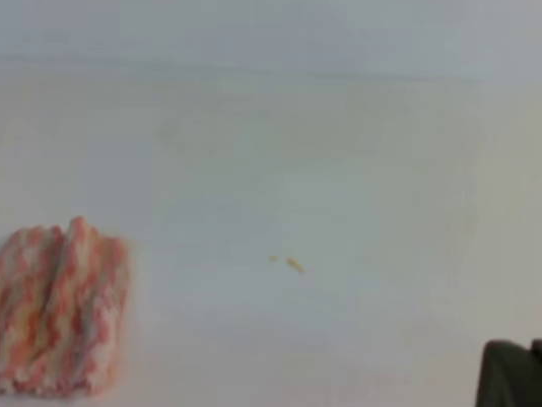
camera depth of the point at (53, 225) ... 38.7 centimetres
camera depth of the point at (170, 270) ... 36.4 centimetres
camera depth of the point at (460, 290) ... 35.8 centimetres
